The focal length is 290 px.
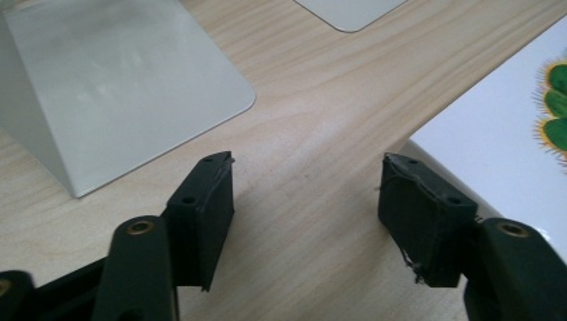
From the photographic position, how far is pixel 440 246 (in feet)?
0.22

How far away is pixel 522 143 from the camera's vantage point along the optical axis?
0.10m

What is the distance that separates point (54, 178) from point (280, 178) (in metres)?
0.09

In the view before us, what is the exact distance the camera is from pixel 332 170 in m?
0.12

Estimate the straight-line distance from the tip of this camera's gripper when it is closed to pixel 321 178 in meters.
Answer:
0.005

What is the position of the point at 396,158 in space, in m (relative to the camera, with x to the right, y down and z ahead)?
(0.035, -0.001, 0.091)

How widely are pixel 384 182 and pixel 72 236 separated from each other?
0.360 ft

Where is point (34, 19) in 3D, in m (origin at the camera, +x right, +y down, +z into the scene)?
(-0.139, -0.079, 0.160)

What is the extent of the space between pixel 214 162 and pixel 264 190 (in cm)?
3.1

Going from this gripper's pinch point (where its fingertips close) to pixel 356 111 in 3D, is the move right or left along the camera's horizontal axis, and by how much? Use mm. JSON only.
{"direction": "right", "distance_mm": 23}

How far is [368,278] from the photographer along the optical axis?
9.7 cm

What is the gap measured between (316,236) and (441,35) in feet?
0.43

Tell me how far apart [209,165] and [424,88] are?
0.11 m

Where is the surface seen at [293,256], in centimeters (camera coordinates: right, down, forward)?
(0.3, 3.3, 10.0)

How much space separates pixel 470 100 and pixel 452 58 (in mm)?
47

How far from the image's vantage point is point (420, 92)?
0.14 metres

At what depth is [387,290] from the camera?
95 mm

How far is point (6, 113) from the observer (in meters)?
0.13

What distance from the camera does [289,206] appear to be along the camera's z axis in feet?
0.36

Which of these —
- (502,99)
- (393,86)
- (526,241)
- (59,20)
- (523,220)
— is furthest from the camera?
(59,20)

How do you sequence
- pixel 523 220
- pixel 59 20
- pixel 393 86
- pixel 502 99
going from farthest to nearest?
1. pixel 59 20
2. pixel 393 86
3. pixel 502 99
4. pixel 523 220

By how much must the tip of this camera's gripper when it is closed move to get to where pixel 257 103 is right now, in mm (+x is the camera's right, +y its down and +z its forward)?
(-22, -34, 20)

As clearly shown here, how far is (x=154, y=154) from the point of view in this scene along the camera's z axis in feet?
0.39

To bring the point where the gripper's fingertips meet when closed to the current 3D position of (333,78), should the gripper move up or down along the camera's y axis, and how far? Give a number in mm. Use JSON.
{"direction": "up", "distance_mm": 48}

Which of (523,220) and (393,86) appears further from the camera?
(393,86)

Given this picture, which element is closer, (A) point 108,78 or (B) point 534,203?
(B) point 534,203
